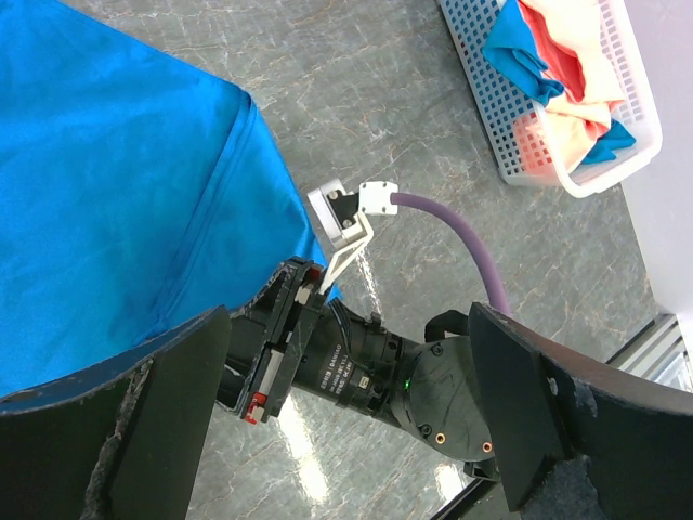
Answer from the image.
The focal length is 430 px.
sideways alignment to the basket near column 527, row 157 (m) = 0.209 right
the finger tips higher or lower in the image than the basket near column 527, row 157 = lower
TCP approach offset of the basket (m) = 0.331
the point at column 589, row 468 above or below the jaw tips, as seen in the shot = below
